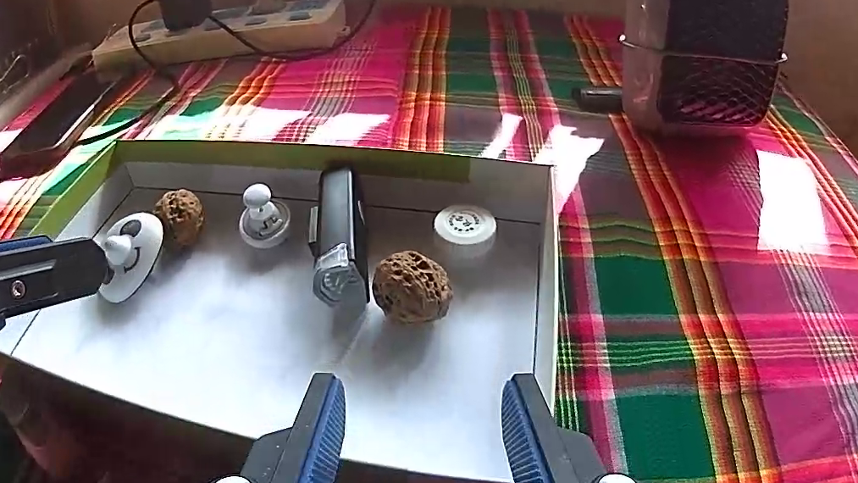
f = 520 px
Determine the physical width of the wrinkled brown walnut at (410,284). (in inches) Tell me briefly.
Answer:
The wrinkled brown walnut at (410,284) has a width of 1.1 inches.
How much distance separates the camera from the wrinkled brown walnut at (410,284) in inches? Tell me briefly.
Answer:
The range from the camera to the wrinkled brown walnut at (410,284) is 7.5 inches.
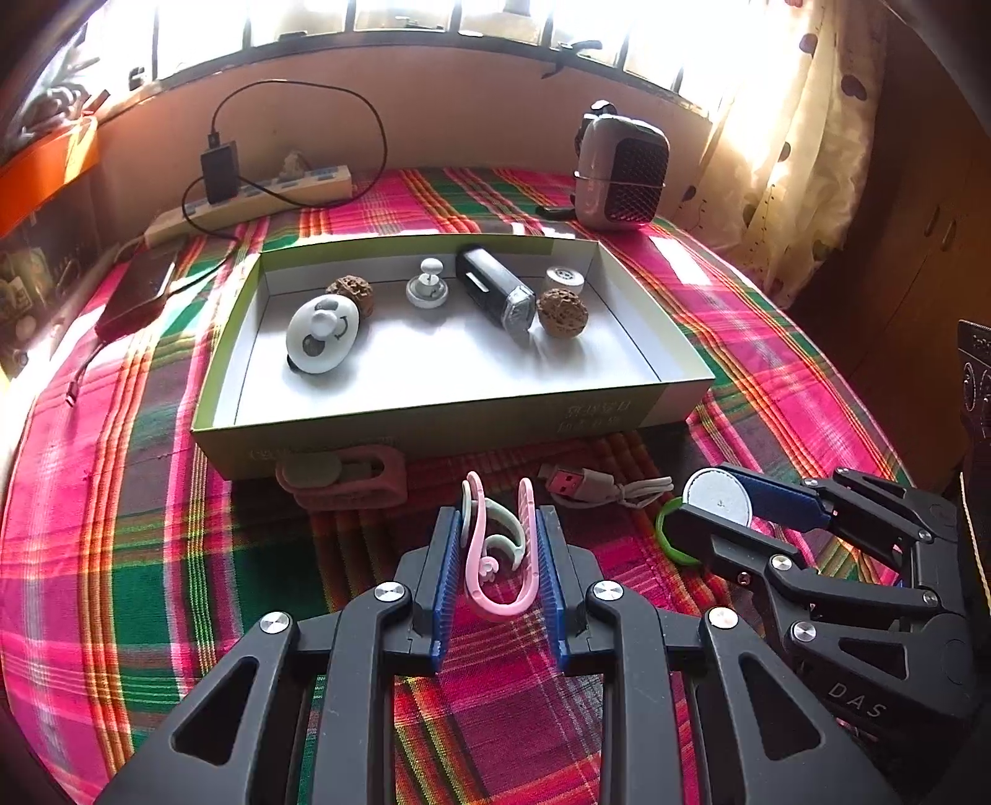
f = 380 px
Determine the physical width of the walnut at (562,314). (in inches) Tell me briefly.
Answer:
The walnut at (562,314) has a width of 1.2 inches.
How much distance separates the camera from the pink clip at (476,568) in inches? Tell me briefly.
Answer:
The range from the camera to the pink clip at (476,568) is 4.0 inches.
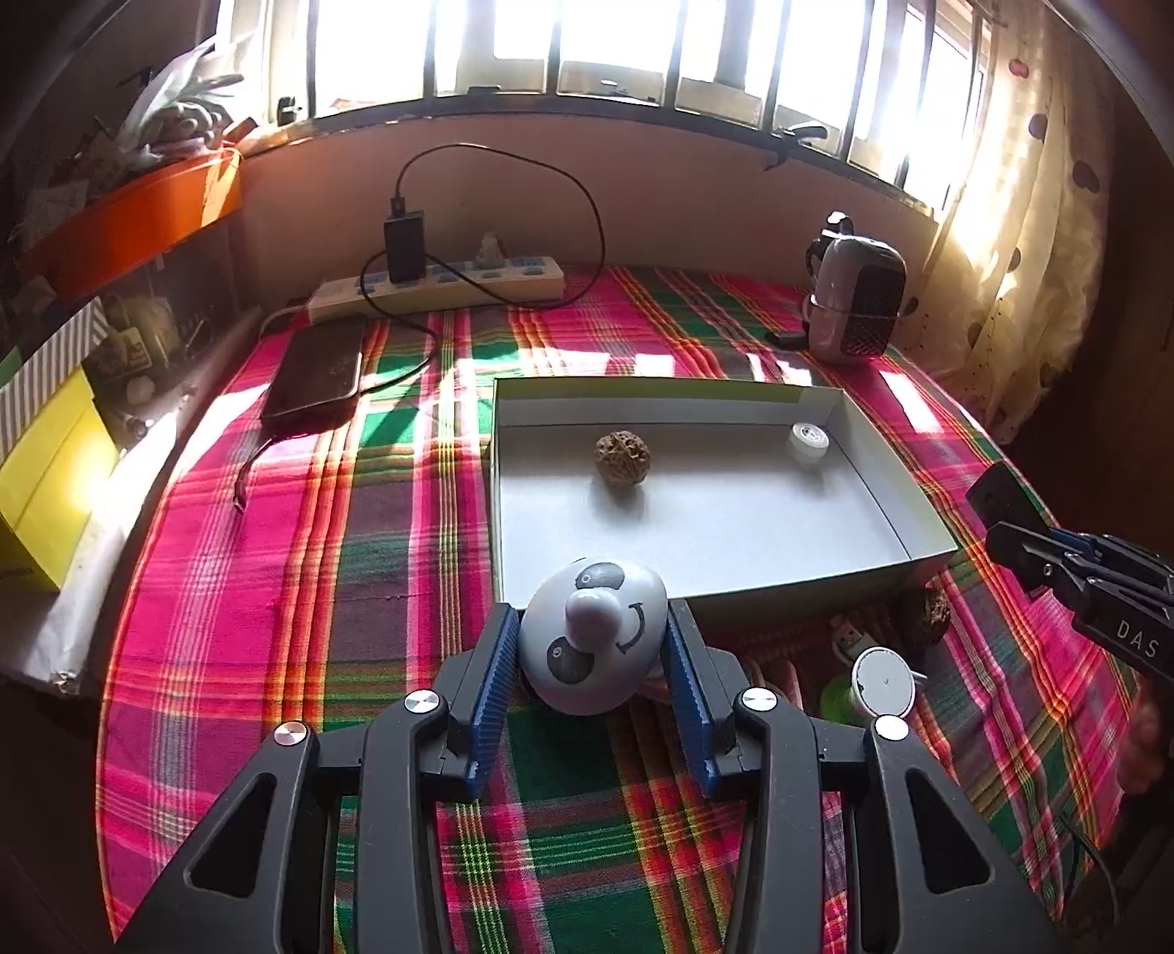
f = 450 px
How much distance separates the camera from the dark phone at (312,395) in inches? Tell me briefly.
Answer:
The range from the camera to the dark phone at (312,395) is 10.2 inches.
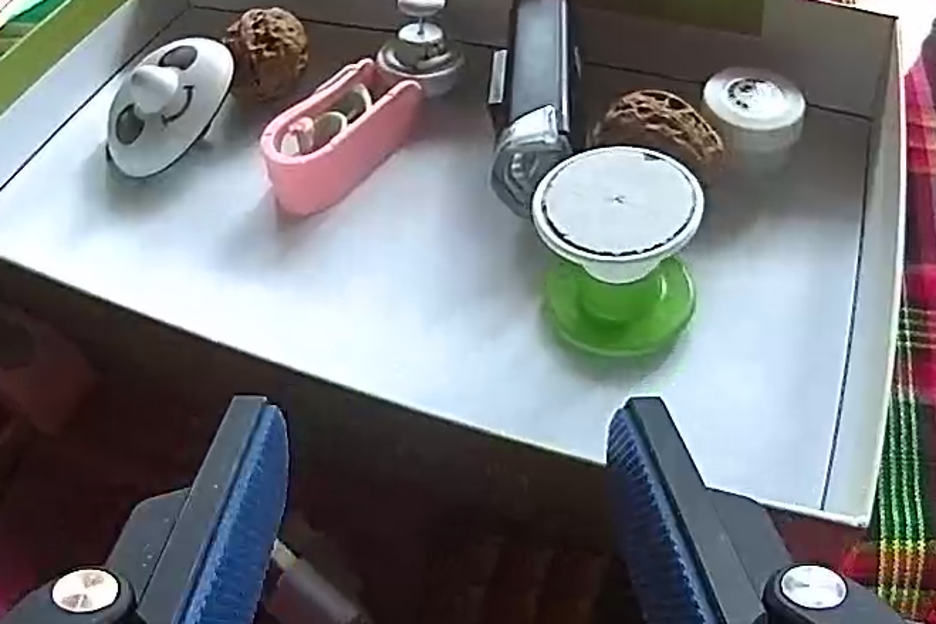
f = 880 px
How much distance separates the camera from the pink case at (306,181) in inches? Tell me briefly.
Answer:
The range from the camera to the pink case at (306,181) is 8.5 inches.
